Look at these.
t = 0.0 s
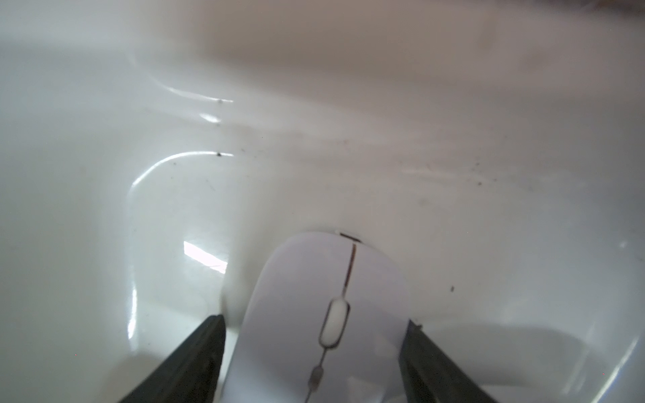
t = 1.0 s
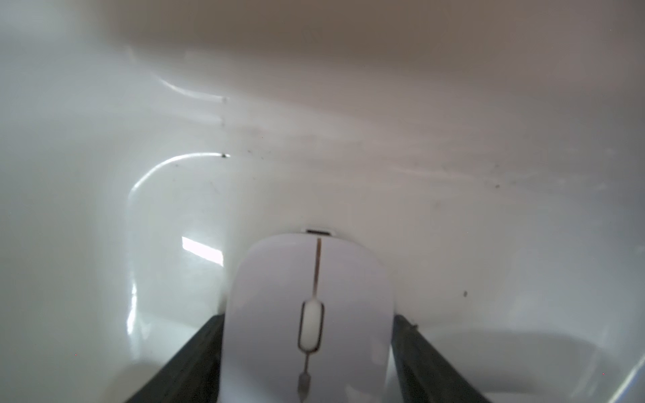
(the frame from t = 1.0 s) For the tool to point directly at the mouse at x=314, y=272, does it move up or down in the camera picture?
up
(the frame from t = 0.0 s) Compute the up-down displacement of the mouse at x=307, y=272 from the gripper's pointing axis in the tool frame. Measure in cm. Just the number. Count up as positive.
2.9
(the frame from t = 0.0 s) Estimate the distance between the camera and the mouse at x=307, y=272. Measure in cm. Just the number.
8.2
